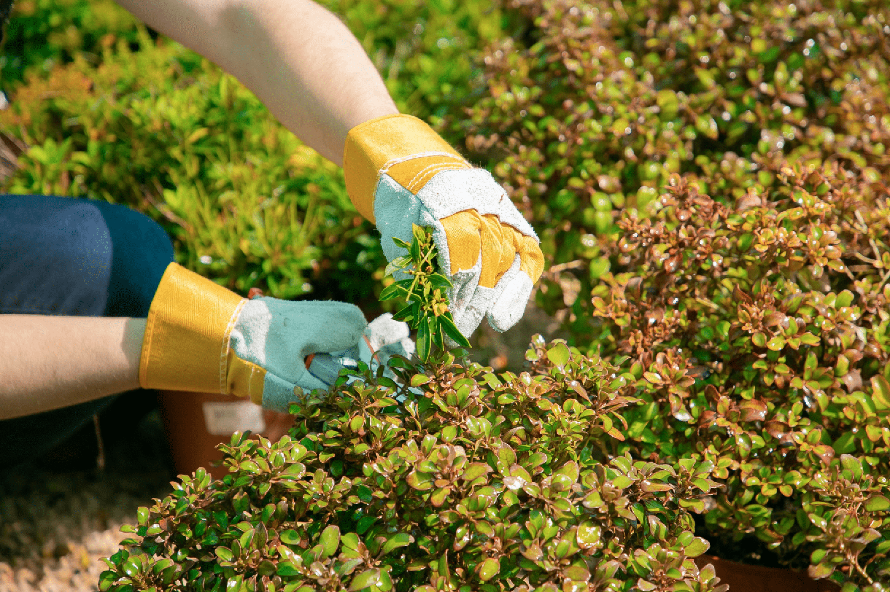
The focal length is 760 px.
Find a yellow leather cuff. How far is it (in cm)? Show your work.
Location: (189, 334)
Endpoints: (180, 390), (198, 274)
Span in the image = sqrt((198 - 180)^2 + (390 - 274)^2) = 117 px
Actual span: about 11.2 cm
Distance from the camera = focal length * actual span / span in the image = 760 * 11.2 / 117 = 72.8 cm
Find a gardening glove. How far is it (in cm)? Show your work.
Location: (238, 340)
Endpoints: (146, 337), (358, 342)
Span in the image = sqrt((358 - 146)^2 + (342 - 337)^2) = 212 px
Actual span: about 20.3 cm
Distance from the camera = focal length * actual span / span in the image = 760 * 20.3 / 212 = 72.8 cm
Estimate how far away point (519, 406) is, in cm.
67.6
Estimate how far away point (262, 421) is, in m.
1.043
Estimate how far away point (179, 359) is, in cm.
73.1
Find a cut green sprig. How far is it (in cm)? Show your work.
Location: (423, 294)
Endpoints: (414, 224), (439, 347)
Span in the image = sqrt((439 - 414)^2 + (347 - 224)^2) = 126 px
Actual span: about 10.7 cm
Distance from the camera = focal length * actual span / span in the image = 760 * 10.7 / 126 = 64.5 cm
